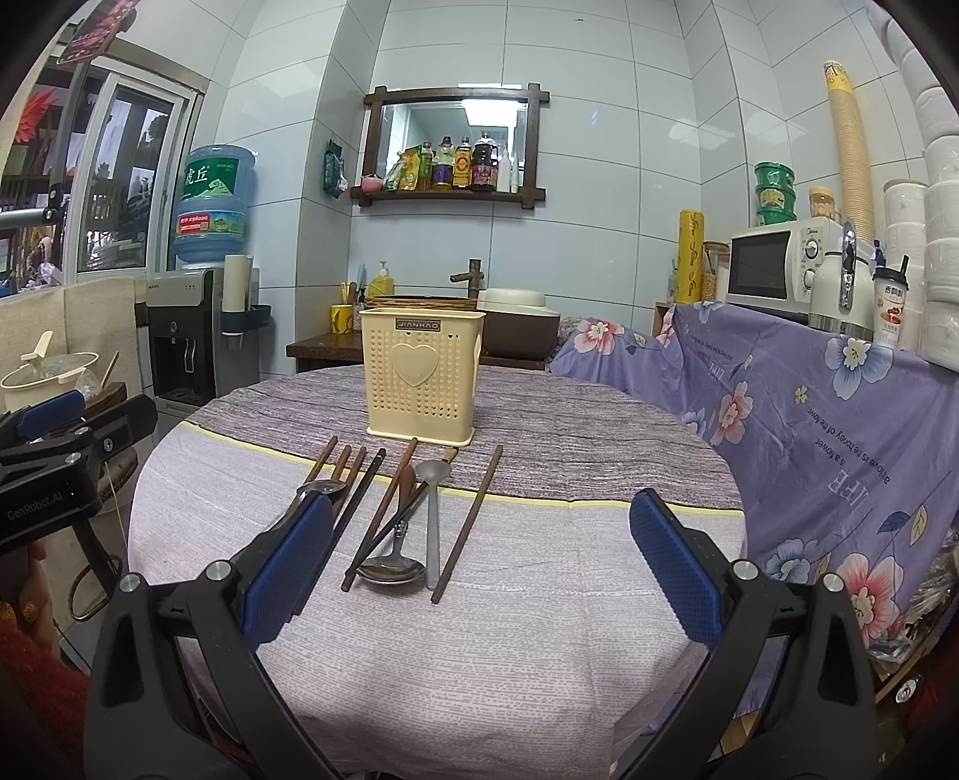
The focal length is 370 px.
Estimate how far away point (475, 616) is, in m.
0.20
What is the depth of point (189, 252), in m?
0.83
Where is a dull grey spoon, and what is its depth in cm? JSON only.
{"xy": [432, 516], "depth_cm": 29.5}
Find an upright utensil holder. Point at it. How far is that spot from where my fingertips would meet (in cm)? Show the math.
Where the fingertips would meet: pixel (483, 488), depth ~ 12.9 cm
Upright utensil holder: pixel (421, 377), depth ~ 42.3 cm
Ahead = object depth - fingertip depth = 42.3 - 12.9 = 29.4 cm
Right of the fingertips ~ -6.9 cm
Down from the fingertips ~ -4.8 cm
Total distance = sqrt(ahead**2 + right**2 + down**2) = sqrt(29.4**2 + (-6.9)**2 + (-4.8)**2) = 30.6 cm
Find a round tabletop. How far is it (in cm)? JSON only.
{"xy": [600, 630], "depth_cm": 18.1}
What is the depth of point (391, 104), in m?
1.22
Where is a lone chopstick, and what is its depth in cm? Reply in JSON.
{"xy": [469, 521], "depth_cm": 29.3}
